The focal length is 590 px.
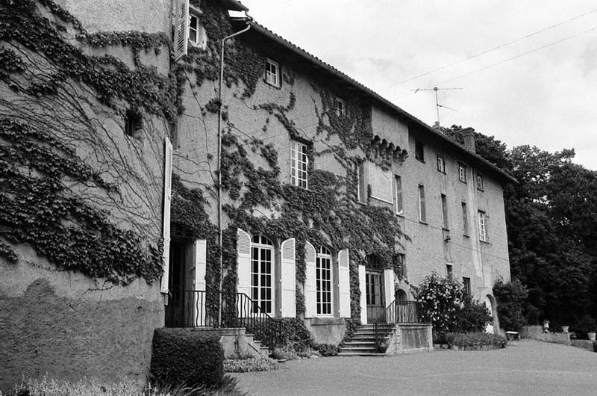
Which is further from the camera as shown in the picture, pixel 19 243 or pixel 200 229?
pixel 200 229

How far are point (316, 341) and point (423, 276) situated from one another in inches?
297

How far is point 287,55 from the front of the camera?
679 inches

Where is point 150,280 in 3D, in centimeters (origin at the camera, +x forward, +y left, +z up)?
(910, 228, -127)

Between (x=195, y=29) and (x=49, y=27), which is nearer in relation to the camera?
(x=49, y=27)

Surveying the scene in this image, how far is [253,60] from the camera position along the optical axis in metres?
15.9

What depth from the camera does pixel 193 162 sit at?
533 inches

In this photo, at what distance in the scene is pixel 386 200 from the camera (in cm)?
2095

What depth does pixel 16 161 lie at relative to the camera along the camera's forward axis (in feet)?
24.9

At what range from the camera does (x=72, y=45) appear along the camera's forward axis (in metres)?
8.52

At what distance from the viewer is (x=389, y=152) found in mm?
21391

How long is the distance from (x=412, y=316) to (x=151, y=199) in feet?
40.4

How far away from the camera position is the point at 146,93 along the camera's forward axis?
9.74 metres

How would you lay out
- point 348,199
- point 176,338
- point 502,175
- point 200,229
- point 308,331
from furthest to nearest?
1. point 502,175
2. point 348,199
3. point 308,331
4. point 200,229
5. point 176,338

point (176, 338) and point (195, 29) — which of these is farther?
point (195, 29)

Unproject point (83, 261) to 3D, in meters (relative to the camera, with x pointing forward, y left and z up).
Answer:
(8.02, 2.90, -0.86)

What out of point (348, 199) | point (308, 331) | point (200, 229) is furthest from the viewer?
point (348, 199)

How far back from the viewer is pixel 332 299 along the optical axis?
17406 millimetres

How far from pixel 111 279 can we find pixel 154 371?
1537 millimetres

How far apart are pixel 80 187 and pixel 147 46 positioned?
2.91 m

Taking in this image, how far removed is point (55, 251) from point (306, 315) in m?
9.19

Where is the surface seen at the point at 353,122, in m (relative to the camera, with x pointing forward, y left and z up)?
(20.00, -1.85, 2.53)

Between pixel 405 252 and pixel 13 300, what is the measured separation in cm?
1606
